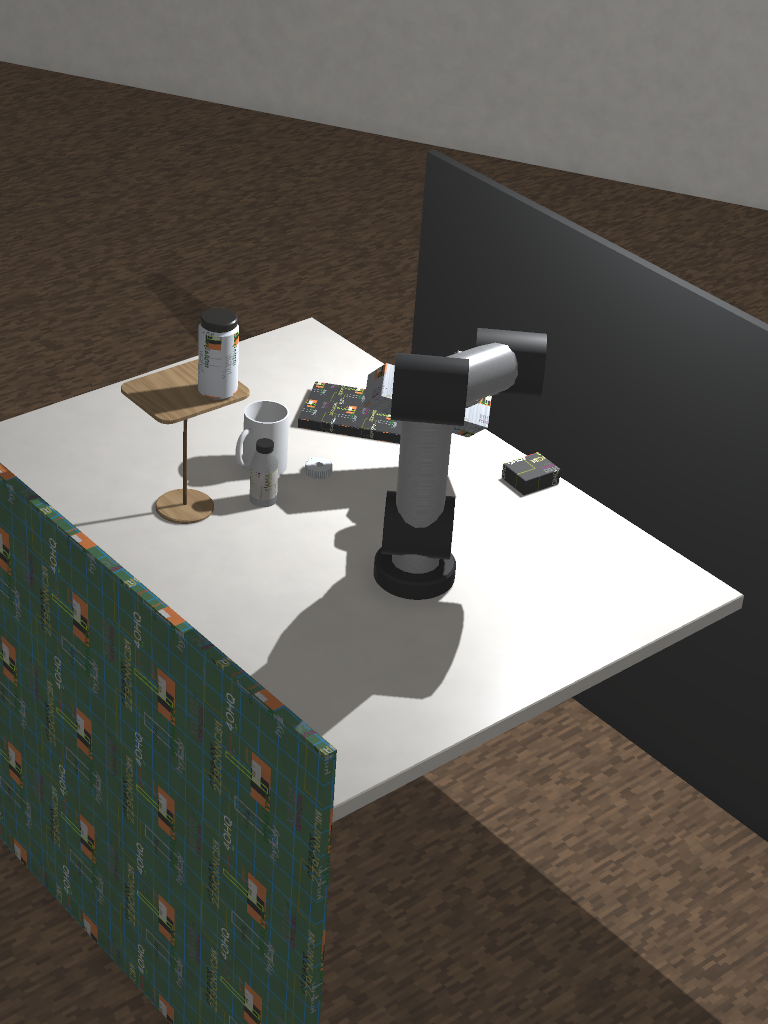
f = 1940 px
Question: Depth estimate for the box @ (531, 473), please. Reply in plain English.
Answer: I'd say 342 cm.

Question: camera to point (587, 838) distance pls
Reply in plain English.
Answer: It's roughly 378 cm from the lens.

Question: Find the distance between the bottle @ (264, 474) and the camera. Reply in plain English.
Answer: It's 330 cm away.

Question: what depth is the gear @ (318, 468) at
Reply in plain English.
Answer: Looks like 342 cm.

Question: Tell me the distance between the camera and point (415, 99). Reply in plain English.
Answer: The camera is 648 cm from point (415, 99).

Question: Quick one: point (763, 679) nearer the lens than the jar @ (218, 353)? (yes/no)
Answer: No.

Question: Give the depth of point (276, 470) relative to the camera. Reply in plain English.
Answer: 331 cm or so.

